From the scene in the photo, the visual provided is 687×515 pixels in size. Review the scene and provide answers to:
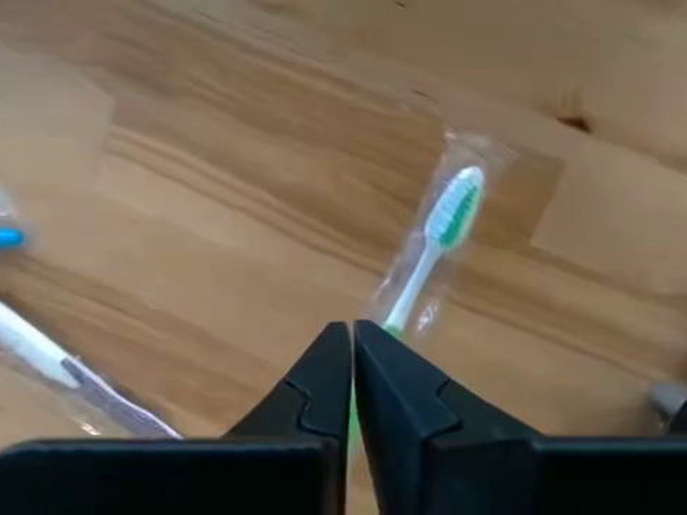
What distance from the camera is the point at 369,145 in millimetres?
175

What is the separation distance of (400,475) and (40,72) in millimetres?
198

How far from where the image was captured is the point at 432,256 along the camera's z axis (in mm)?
178

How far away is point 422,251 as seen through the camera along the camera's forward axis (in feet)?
0.585

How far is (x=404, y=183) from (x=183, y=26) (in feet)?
0.337

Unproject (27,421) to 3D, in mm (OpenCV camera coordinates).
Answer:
(-140, 73, 195)

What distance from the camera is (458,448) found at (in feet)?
0.175

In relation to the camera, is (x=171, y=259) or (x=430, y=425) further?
(x=171, y=259)

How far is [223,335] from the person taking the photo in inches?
7.34

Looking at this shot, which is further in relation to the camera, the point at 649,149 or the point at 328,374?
the point at 649,149

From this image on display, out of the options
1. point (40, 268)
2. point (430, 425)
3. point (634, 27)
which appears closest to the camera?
point (430, 425)

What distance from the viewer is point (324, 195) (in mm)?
178

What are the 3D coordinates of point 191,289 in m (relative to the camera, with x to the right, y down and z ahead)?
(-0.062, 0.013, 0.185)

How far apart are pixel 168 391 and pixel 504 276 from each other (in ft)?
0.468

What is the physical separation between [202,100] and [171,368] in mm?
109

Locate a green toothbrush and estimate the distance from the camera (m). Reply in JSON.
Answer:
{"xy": [432, 245], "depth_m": 0.178}

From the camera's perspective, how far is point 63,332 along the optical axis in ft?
0.622

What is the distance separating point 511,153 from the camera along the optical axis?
17.3 centimetres
